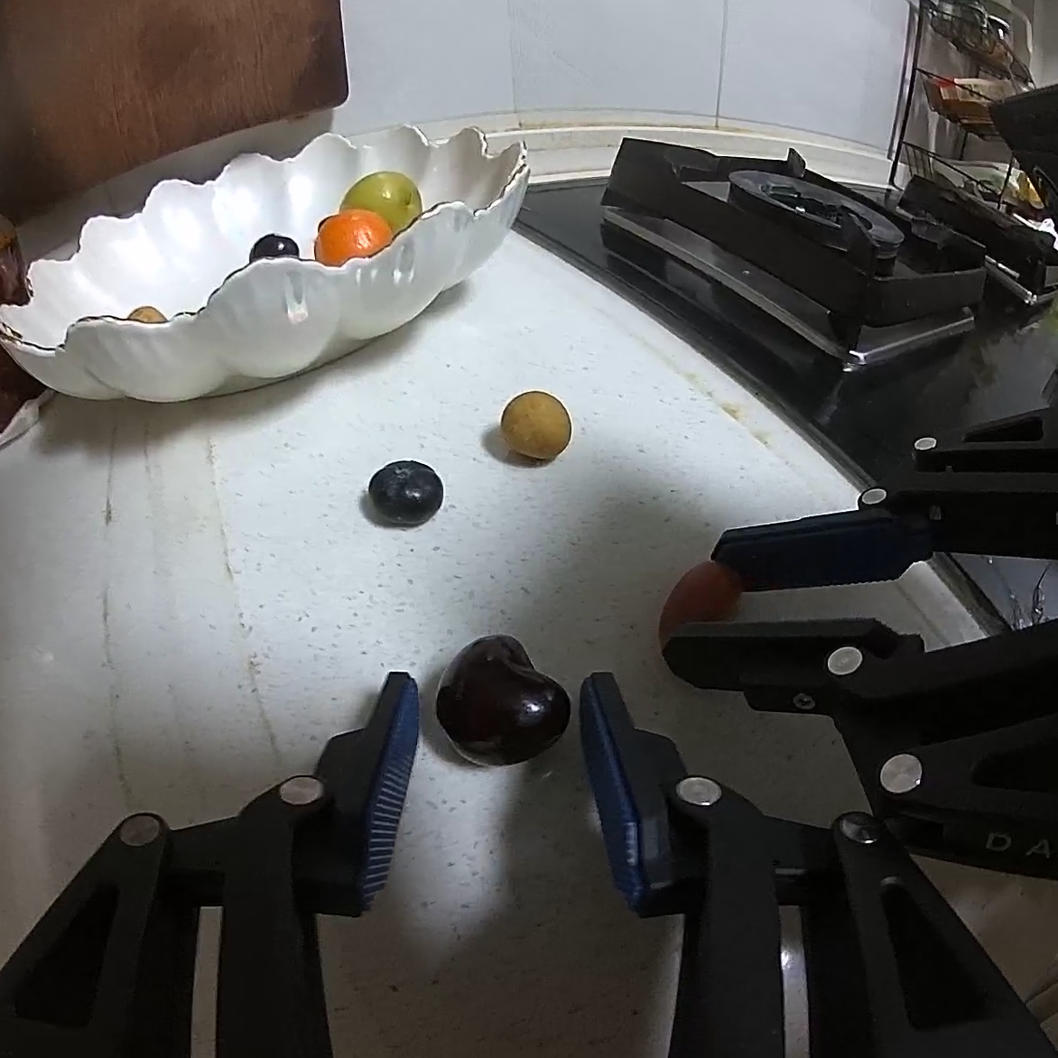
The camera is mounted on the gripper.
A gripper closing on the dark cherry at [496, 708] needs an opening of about 3cm.
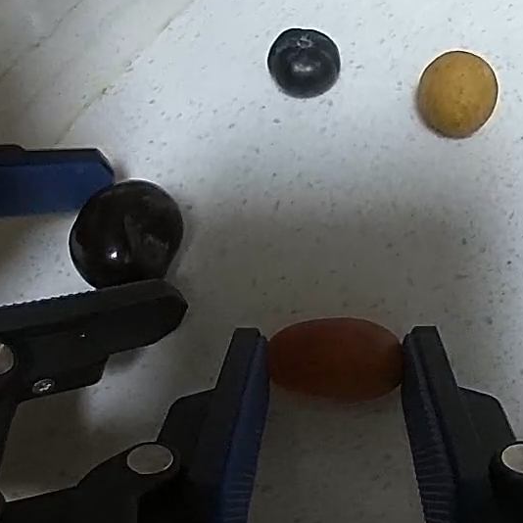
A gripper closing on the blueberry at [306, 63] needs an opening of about 2cm.
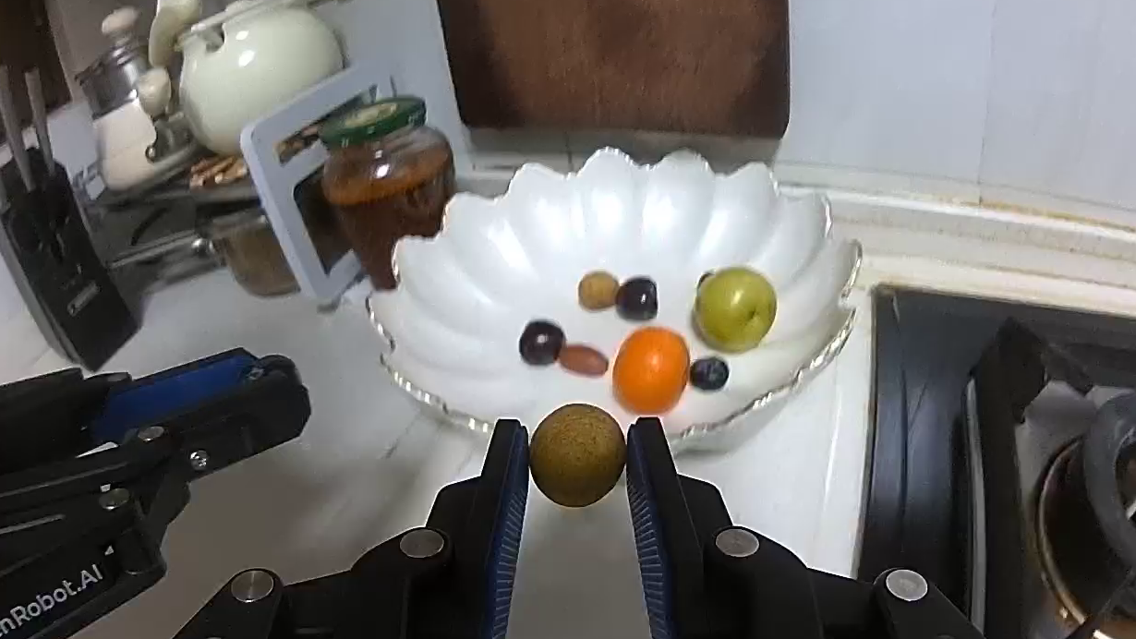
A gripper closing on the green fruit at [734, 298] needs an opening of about 5cm.
